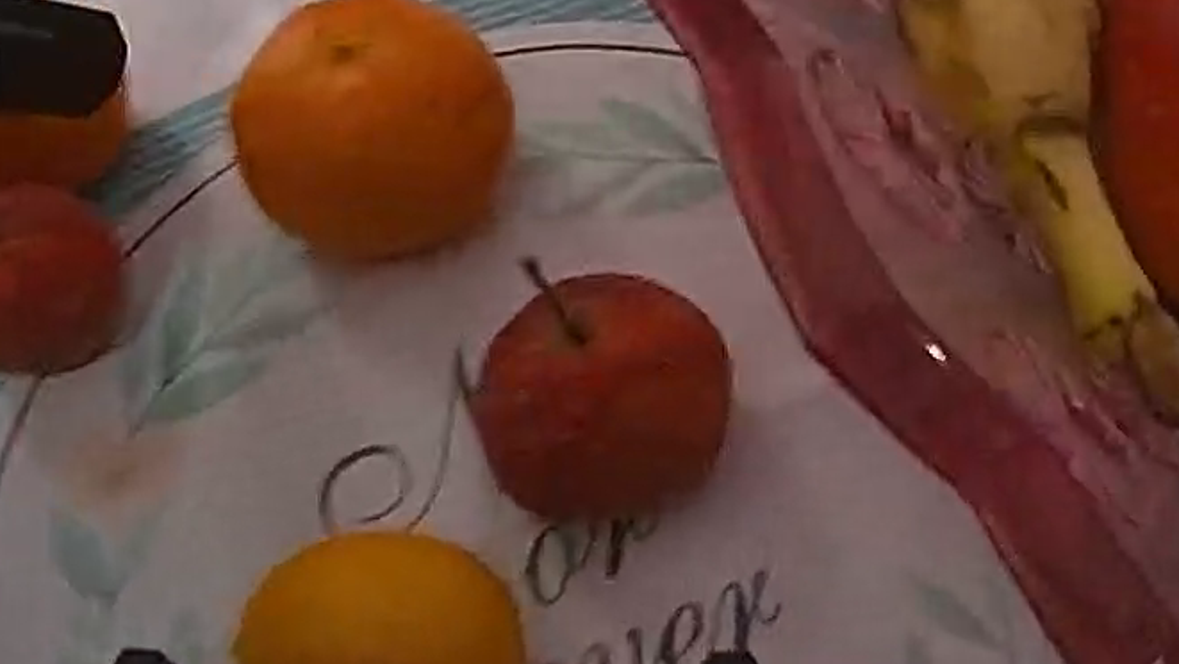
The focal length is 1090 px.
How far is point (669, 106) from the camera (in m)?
0.189
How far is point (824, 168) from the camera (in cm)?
9.4
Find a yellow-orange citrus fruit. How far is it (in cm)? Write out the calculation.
Pixel: (380, 650)
Edge pixels: (229, 657), (526, 646)
Apparent span = sqrt((526 - 229)^2 + (657 - 646)^2) = 297 px
Actual span: about 3.7 cm
Distance from the camera = focal length * actual span / apparent span = 1090 * 3.7 / 297 = 13.6 cm
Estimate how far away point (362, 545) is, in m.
0.134
